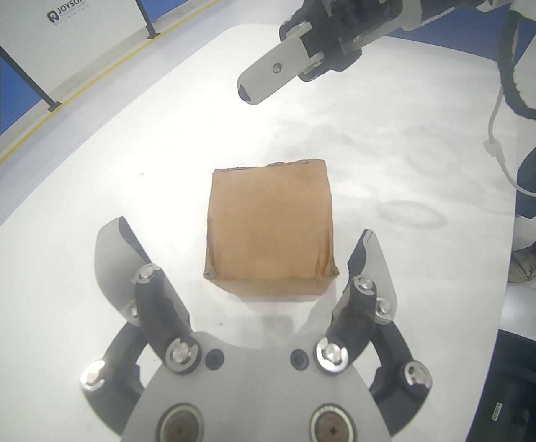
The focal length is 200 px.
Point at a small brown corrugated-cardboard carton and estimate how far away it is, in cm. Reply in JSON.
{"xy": [270, 220], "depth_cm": 12.0}
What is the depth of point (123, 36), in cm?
212.0
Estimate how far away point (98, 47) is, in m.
2.00
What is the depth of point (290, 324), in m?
0.17
